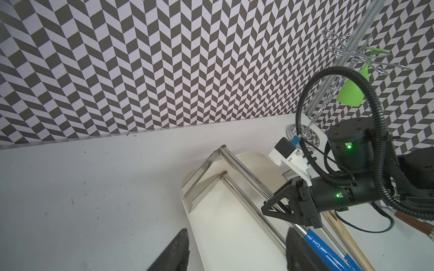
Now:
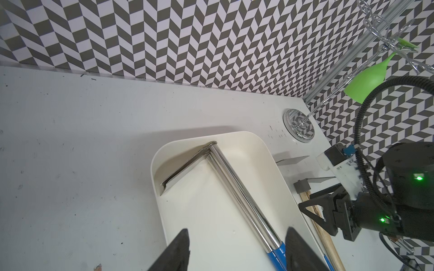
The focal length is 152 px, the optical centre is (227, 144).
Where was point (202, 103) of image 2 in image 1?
[213, 136]
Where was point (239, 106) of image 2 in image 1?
[245, 131]
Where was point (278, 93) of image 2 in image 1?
[279, 113]
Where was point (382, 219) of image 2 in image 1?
moved
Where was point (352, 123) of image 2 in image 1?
hidden
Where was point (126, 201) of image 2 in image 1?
[165, 221]
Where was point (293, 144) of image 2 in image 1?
hidden
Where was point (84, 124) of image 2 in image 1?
[131, 168]
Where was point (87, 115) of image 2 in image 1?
[133, 162]
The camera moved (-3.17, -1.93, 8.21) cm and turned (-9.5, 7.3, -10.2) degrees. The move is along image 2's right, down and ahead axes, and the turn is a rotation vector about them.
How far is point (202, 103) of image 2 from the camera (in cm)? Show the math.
In image 1: (213, 136)
Lens distortion: small
Without the rotation = (213, 136) rotated by (9.5, -7.3, 10.2) degrees = (197, 106)
Parallax in x = 197 - 202 = -5 px, too small to triangulate
Depth by eye ~ 47.9 cm
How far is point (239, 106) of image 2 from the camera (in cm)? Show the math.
In image 1: (245, 131)
Lens distortion: small
Without the rotation = (245, 131) rotated by (9.5, -7.3, 10.2) degrees = (230, 107)
Parallax in x = 230 - 239 = -9 px, too small to triangulate
Depth by eye ~ 55.1 cm
